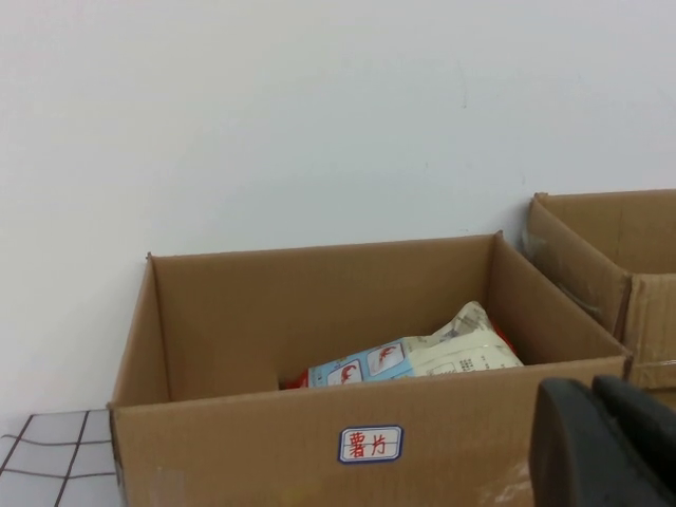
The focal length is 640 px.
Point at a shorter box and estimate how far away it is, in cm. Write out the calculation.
Position in the image: (265, 443)
Opposite edges: (120, 371), (622, 371)
Apparent span = 622 - 120 = 502 px
Real span ≈ 30.1 cm
Distance = focal length · real span / apparent span = 640 · 30.1 / 502 = 38.4 cm
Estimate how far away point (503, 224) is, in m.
0.59
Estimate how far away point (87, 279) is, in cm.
53.6
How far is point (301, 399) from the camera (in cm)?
35.2
